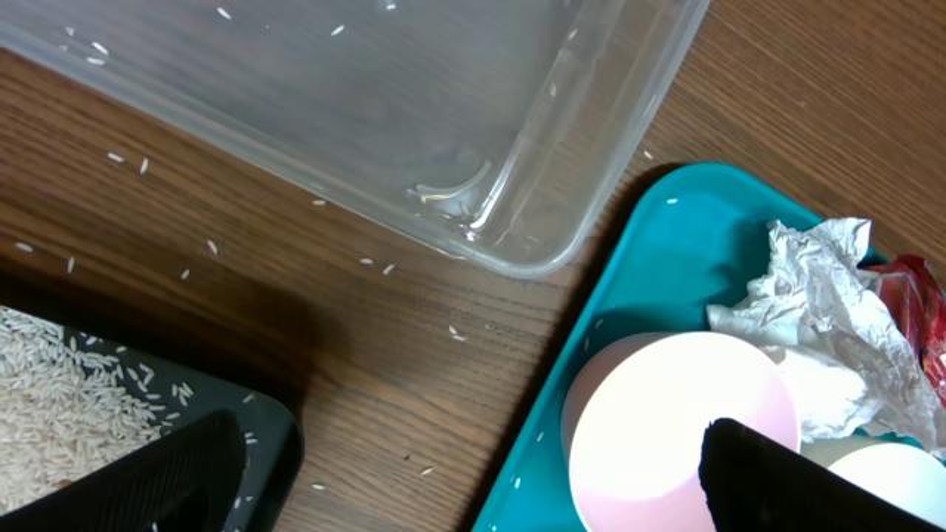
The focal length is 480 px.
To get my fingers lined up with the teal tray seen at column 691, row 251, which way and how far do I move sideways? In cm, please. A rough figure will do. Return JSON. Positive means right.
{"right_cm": 12}
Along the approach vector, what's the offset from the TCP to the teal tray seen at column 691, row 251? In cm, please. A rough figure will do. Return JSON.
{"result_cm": 17}
